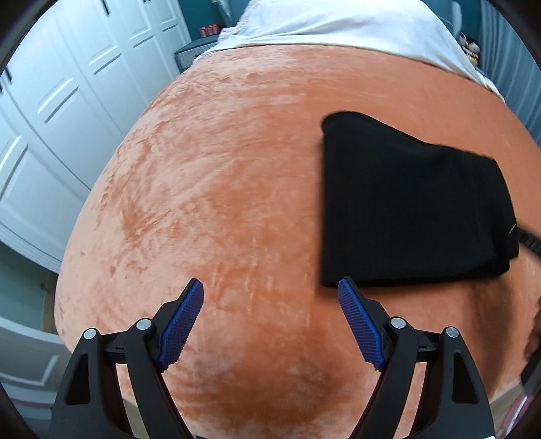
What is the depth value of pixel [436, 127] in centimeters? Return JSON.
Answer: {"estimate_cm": 30}
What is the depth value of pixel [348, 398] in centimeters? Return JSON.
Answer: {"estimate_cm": 14}
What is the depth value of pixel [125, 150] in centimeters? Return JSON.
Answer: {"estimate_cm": 39}
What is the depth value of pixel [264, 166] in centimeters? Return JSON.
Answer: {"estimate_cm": 30}
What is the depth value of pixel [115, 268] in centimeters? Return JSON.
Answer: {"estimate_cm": 25}
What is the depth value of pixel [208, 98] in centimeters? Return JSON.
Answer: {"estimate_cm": 44}
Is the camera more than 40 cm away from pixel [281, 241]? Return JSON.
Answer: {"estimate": false}
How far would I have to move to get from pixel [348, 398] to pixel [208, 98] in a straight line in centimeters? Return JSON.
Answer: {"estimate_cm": 63}
